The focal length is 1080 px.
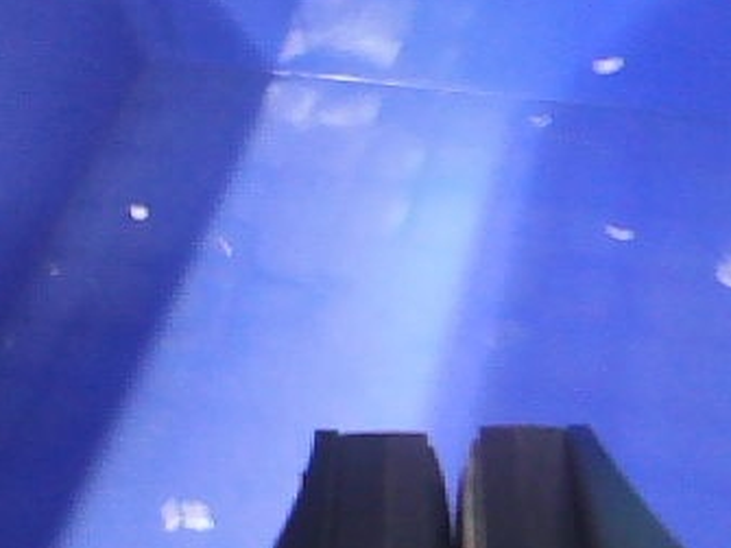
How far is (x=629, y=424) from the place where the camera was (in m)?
0.399

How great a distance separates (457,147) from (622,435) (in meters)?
0.159

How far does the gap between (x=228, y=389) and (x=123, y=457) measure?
0.045m

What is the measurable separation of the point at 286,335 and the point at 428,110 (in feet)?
0.440

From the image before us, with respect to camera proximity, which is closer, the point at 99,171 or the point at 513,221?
the point at 513,221

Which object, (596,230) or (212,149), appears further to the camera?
(212,149)

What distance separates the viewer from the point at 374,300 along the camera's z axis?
0.448m

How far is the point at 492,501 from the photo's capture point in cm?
9.9

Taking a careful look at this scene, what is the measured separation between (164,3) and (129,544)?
25.3 centimetres

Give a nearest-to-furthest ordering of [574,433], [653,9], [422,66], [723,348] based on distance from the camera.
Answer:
1. [574,433]
2. [723,348]
3. [653,9]
4. [422,66]

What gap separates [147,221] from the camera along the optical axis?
489 mm

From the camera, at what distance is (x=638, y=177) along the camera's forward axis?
466 millimetres

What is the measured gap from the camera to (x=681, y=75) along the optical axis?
46.6 centimetres

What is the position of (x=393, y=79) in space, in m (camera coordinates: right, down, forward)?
(0.013, -0.093, 0.514)

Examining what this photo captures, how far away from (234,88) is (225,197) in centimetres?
6.9

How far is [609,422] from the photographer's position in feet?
1.315

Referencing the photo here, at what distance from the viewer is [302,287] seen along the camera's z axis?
17.99 inches

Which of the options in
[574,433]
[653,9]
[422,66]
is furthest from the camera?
[422,66]

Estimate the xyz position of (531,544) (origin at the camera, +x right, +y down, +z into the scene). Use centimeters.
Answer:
(1.4, 2.3, 9.5)

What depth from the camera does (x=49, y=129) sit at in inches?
18.92

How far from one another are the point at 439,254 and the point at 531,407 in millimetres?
82

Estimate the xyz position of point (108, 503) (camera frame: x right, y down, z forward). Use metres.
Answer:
(-0.093, 0.083, 0.411)

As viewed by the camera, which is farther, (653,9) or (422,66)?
(422,66)
